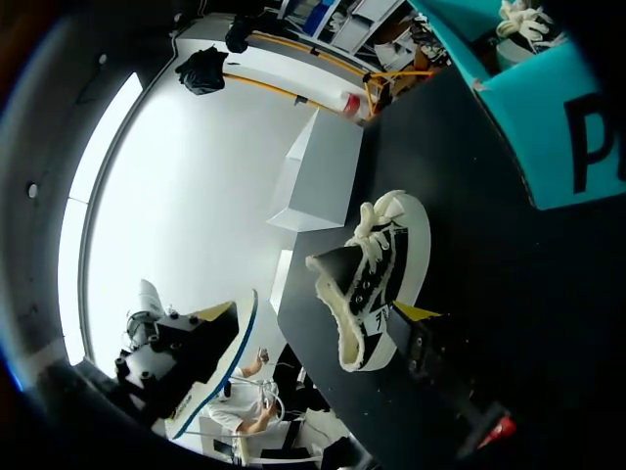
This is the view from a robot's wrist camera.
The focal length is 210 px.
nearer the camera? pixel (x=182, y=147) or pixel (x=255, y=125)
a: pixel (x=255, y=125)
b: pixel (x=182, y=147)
b
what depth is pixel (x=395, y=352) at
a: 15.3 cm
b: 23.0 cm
b
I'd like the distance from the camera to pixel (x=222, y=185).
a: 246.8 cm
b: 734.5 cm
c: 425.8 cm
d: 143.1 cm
d
